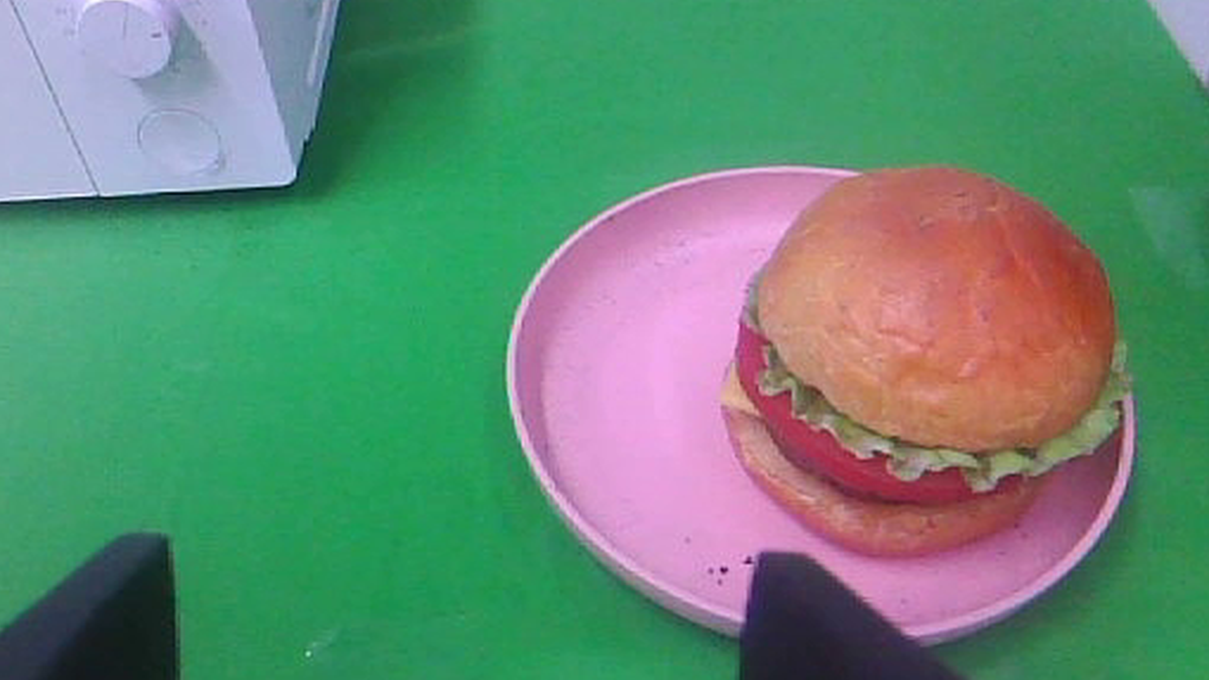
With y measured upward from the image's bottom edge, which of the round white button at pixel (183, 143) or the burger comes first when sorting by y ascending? the burger
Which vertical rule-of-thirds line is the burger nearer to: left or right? right
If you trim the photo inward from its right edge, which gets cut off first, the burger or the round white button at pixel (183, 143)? the burger
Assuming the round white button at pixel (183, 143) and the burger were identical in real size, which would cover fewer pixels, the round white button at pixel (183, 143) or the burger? the round white button
